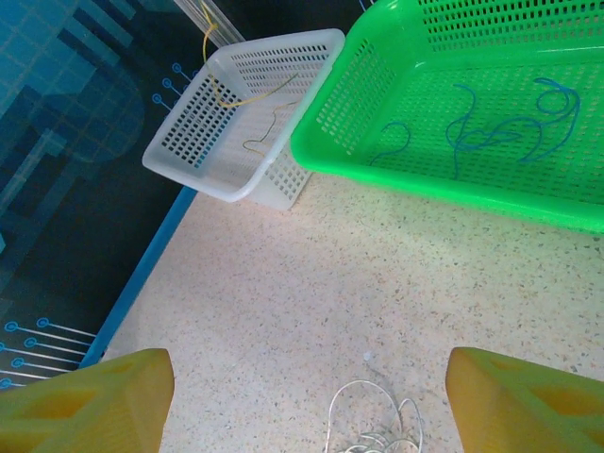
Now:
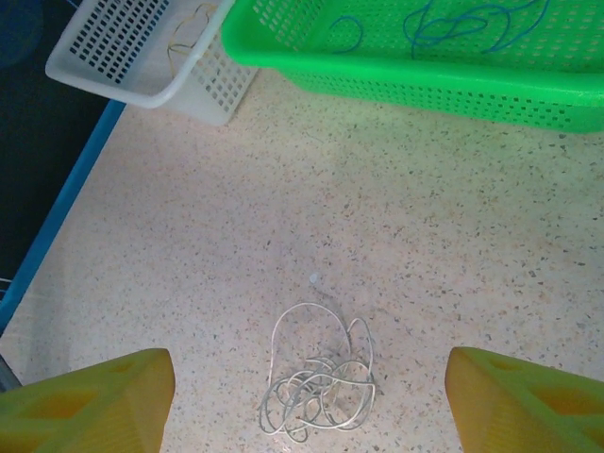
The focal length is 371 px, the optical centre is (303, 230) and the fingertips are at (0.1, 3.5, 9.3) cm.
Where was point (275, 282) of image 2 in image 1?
[331, 357]
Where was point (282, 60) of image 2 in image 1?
[341, 170]
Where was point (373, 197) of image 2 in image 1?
[421, 284]
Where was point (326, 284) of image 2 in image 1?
[378, 363]
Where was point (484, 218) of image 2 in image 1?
[525, 311]
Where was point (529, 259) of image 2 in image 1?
[570, 353]
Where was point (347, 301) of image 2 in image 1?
[398, 381]
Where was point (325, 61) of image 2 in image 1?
[378, 175]
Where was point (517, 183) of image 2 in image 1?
[555, 280]
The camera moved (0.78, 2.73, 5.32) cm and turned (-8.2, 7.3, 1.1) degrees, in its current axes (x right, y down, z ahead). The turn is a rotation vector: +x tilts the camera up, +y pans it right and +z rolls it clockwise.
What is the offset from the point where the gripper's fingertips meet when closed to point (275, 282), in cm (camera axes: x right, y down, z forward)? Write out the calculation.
Same point in image 1: (331, 357)
Lens distortion: small
With the camera's turn undone = (331, 357) rotated by (8.2, -7.3, -1.1) degrees = (285, 300)
Shift in y = 300 - 282 = 18 px
Pixels from centre = 300 - 230 = 70 px
Depth = (focal length * move down - pixels from centre * move ahead) / shift = (371 * 2.73 - 70 * 5.32) / 18 = (1012.83 - 372.4) / 18 = 640.43 / 18 = 35.6 cm
Right of the camera = (x - centre x) * depth / focal length = (275 - 303) * 35.6 / 371 = -2.7 cm
Down from the camera = (y - centre y) * depth / focal length = (282 - 230) * 35.6 / 371 = 5.0 cm
Offset = (right, down, depth) - fingertips = (-2.7, 5.0, 35.6) - (0.1, 3.5, 9.3) = (-2.8, 1.5, 26.3) cm
Would the fingertips close on that exact spot? no
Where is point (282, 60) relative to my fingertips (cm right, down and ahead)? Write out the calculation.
Same point in image 1: (341, 170)
Lens distortion: small
With the camera's turn undone = (341, 170) rotated by (8.2, -7.3, -1.1) degrees = (292, 114)
Shift in y = 114 - 60 = 54 px
Pixels from centre = 114 - 230 = -116 px
Depth = (focal length * move down - pixels from centre * move ahead) / shift = (371 * 2.73 - (-116) * 5.32) / 54 = (1012.83 - (-617.12)) / 54 = 1629.95 / 54 = 30.2 cm
Right of the camera = (x - centre x) * depth / focal length = (282 - 303) * 30.2 / 371 = -1.7 cm
Down from the camera = (y - centre y) * depth / focal length = (60 - 230) * 30.2 / 371 = -13.8 cm
Offset = (right, down, depth) - fingertips = (-1.7, -13.8, 30.2) - (0.1, 3.5, 9.3) = (-1.8, -17.3, 20.9) cm
Would the fingertips close on that exact spot? no
